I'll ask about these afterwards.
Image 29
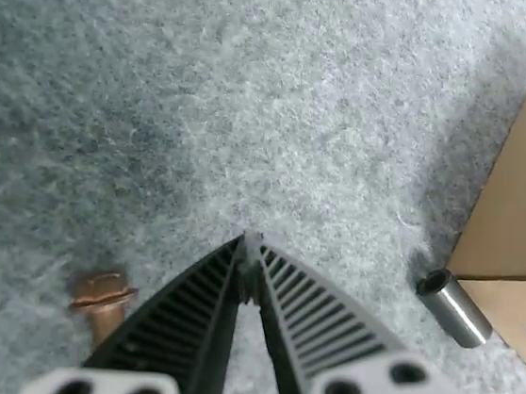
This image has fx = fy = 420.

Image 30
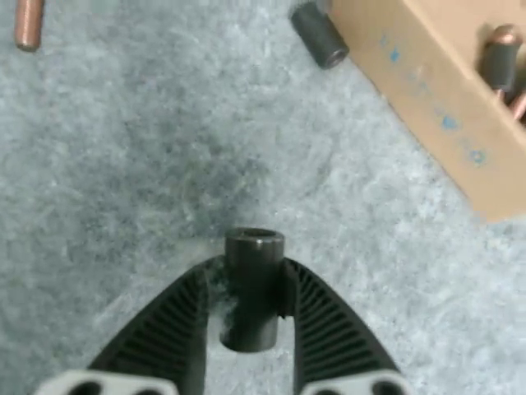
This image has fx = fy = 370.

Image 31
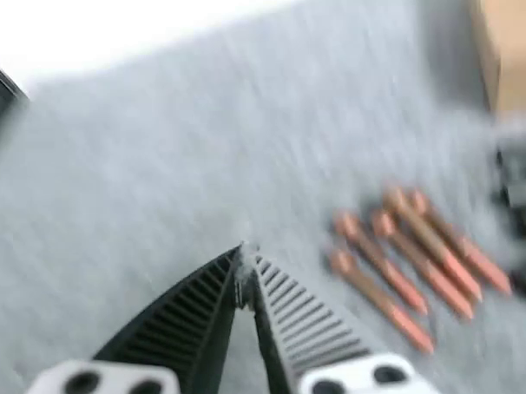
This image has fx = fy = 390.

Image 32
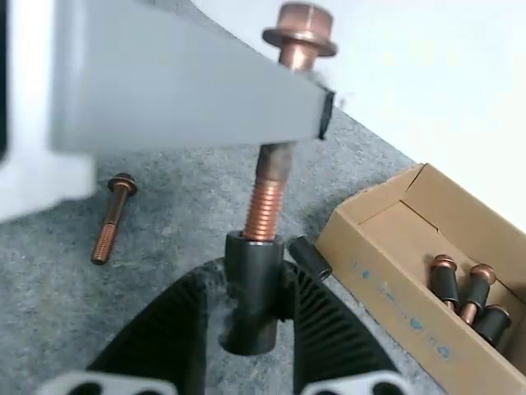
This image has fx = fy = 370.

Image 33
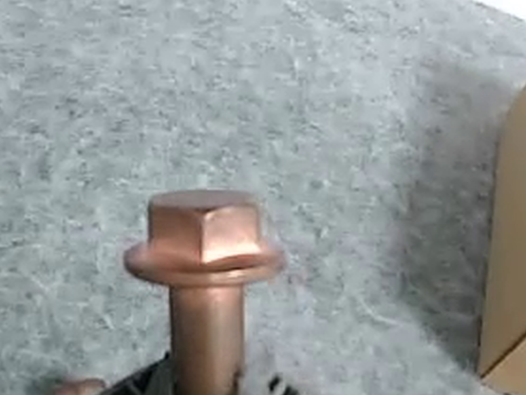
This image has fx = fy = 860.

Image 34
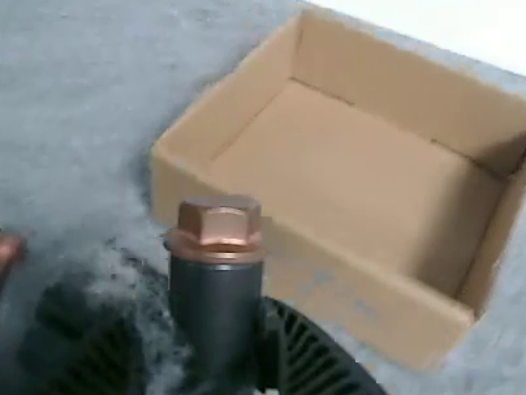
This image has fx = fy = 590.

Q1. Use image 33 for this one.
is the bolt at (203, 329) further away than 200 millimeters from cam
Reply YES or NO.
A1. NO

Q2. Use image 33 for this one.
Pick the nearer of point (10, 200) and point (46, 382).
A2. point (46, 382)

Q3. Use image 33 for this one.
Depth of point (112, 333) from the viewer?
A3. 241 millimeters

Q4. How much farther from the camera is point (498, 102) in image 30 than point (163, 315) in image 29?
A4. 76 millimeters

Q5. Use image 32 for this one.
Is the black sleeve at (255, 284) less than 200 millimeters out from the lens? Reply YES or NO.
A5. YES

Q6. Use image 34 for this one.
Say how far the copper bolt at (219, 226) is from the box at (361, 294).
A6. 149 millimeters

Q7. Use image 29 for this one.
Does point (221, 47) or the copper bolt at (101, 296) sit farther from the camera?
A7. point (221, 47)

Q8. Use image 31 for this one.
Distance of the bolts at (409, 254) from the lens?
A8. 238 millimeters

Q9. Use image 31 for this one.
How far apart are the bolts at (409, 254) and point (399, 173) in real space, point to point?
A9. 66 millimeters

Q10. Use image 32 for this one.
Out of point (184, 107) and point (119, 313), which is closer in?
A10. point (184, 107)

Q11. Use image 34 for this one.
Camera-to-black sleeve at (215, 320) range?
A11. 112 millimeters

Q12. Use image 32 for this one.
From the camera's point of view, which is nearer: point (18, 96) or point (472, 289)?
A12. point (18, 96)

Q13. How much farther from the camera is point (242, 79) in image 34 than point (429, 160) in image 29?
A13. 95 millimeters

